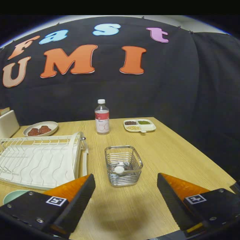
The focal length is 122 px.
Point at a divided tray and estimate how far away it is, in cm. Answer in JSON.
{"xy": [139, 125], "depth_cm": 60.6}
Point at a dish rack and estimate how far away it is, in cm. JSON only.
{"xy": [28, 159], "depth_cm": 32.9}
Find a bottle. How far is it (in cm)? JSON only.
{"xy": [102, 116], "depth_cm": 48.3}
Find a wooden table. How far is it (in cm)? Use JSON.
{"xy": [196, 159], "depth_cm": 36.0}
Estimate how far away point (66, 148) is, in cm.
40.8
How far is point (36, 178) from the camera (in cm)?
26.5
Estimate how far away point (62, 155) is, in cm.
37.4
